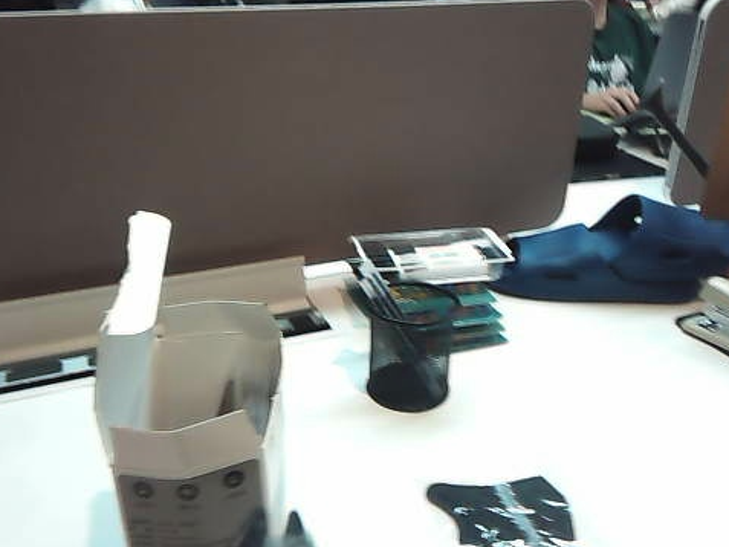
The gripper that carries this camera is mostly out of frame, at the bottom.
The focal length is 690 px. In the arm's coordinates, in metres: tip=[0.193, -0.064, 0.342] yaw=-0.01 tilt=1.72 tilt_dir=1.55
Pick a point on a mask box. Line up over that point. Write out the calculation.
Mask box: pixel (190, 457)
Where the gripper would land: below the image
Offset right in the image ≈ -0.073 m
Offset up in the image ≈ 0.209 m
Image right, in the arm's axes = (cos(yaw), sin(yaw)) = (cos(-0.01), sin(-0.01)) = (1.000, -0.010)
Image up, in the arm's axes = (-sin(yaw), cos(yaw)) = (0.010, 1.000)
Move = offset right * image right + offset up * image up = -0.073 * (1.000, -0.010) + 0.209 * (0.010, 1.000) = (-0.071, 0.210) m
Target = tip + move = (0.193, -0.064) + (-0.071, 0.210) = (0.122, 0.146) m
Distance to move = sqrt((-0.071)^2 + 0.210^2) = 0.222 m
Lined up before moving (within 0.02 m)? 0.222 >= 0.02, so no
